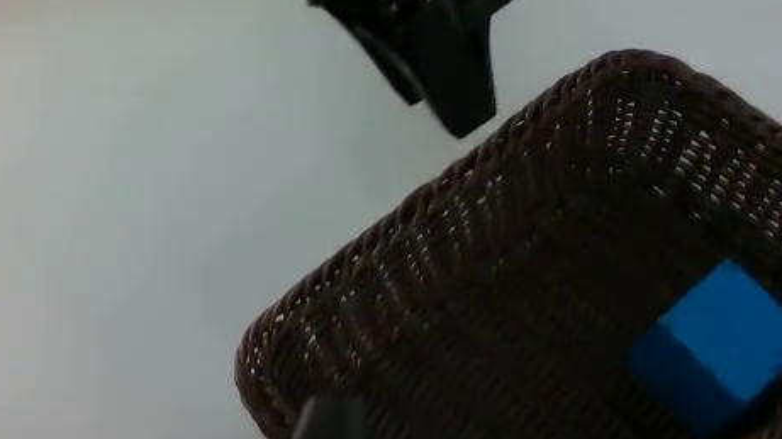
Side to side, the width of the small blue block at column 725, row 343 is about seven centimetres.
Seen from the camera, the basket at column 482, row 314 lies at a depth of fifty-two centimetres.
